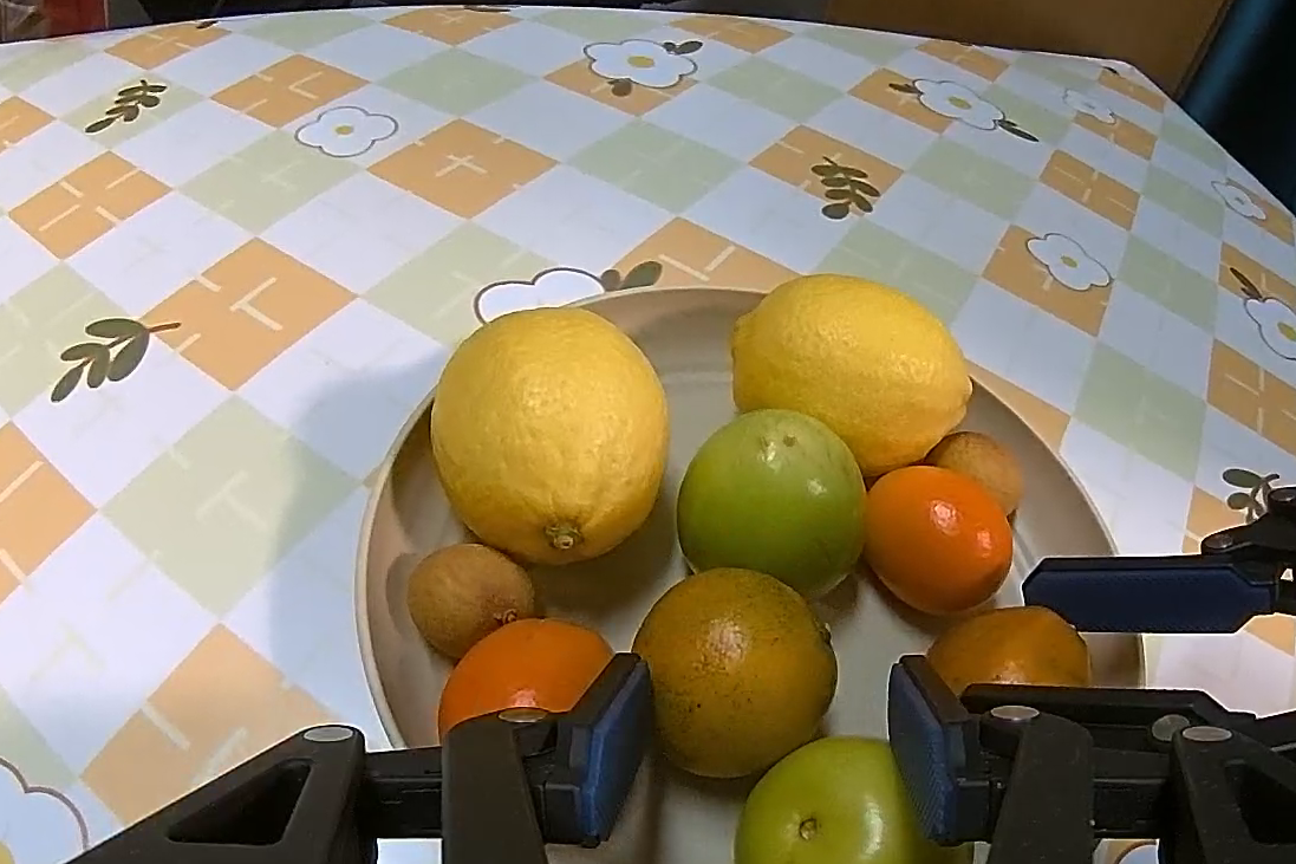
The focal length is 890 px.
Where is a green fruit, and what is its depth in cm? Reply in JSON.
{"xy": [772, 502], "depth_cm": 19.4}
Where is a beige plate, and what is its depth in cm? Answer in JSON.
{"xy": [1070, 485], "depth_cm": 25.2}
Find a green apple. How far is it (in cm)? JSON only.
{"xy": [840, 839], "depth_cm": 14.0}
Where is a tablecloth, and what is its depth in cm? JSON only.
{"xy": [196, 284], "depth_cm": 25.0}
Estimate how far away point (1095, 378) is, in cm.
33.4
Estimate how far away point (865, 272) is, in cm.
33.8
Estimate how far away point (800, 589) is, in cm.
20.2
